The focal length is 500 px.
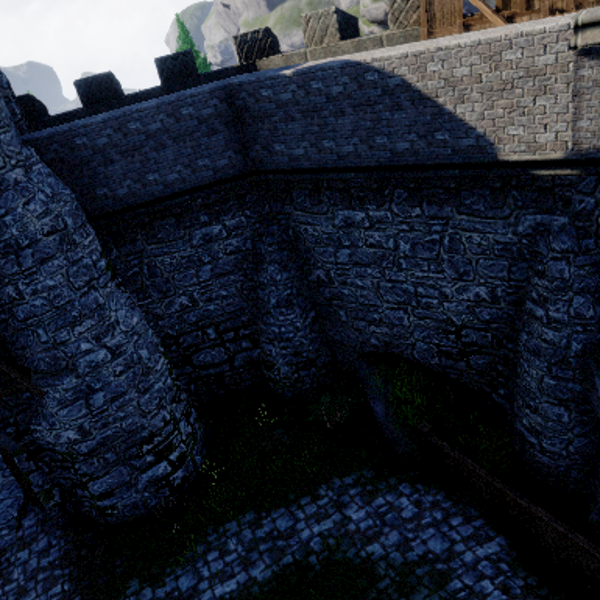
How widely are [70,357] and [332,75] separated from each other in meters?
9.67

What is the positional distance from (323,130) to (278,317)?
6.48 meters

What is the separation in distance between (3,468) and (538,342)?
17.8 meters

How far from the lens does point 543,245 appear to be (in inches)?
462

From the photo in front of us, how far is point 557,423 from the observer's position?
499 inches

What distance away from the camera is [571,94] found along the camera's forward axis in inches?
372

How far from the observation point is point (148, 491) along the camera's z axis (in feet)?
49.0

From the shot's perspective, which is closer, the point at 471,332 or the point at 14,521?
the point at 471,332

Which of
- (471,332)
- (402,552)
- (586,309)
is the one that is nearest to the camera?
(586,309)

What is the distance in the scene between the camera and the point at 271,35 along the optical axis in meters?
16.7

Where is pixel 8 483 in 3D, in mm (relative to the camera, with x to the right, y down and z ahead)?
(-9965, 6182, 17074)

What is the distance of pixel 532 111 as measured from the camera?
9.95m

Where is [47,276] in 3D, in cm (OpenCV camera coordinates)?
(-627, -62, 1202)

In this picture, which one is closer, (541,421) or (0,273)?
(0,273)

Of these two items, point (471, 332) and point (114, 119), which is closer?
point (114, 119)

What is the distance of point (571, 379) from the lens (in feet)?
39.9

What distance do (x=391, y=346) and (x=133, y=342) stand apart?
799 cm

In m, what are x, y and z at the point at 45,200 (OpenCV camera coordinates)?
(-6.21, -2.47, 11.66)

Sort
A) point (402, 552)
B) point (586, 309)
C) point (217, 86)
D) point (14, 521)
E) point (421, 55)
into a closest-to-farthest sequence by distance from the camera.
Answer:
point (421, 55) < point (586, 309) < point (402, 552) < point (217, 86) < point (14, 521)

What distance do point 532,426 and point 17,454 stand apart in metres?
13.8

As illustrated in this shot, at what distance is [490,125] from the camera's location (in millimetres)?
10504

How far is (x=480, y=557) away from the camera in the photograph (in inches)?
469

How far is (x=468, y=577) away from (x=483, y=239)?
7.59 m
